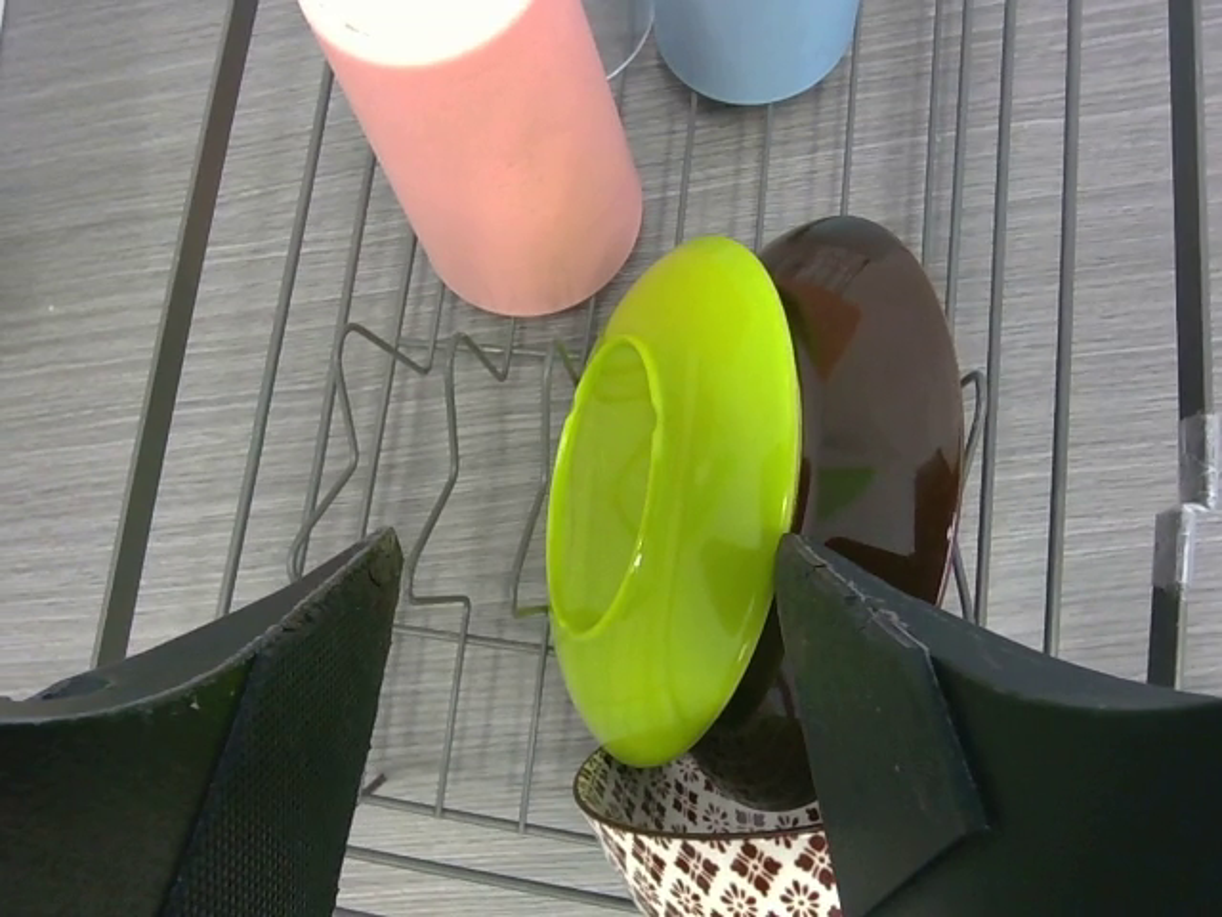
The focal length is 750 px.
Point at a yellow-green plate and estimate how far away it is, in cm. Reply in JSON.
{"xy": [680, 440], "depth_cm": 17.0}
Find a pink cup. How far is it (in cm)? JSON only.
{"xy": [482, 100], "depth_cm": 17.5}
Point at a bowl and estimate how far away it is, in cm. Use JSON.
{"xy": [694, 854], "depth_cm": 15.5}
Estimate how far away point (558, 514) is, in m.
0.229
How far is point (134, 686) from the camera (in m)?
0.076
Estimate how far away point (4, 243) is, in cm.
34.5
